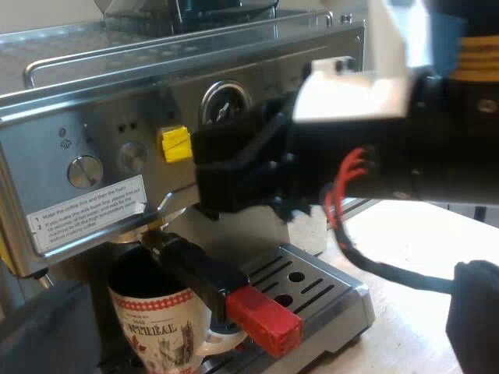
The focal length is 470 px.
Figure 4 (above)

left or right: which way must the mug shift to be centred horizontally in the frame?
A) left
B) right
B) right
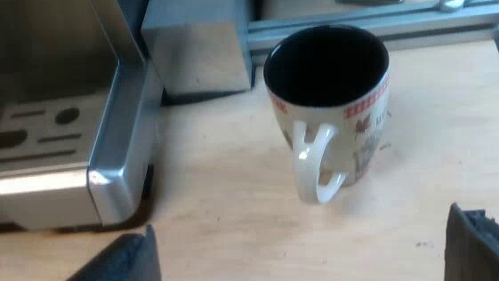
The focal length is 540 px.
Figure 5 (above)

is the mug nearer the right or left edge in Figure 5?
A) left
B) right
B) right
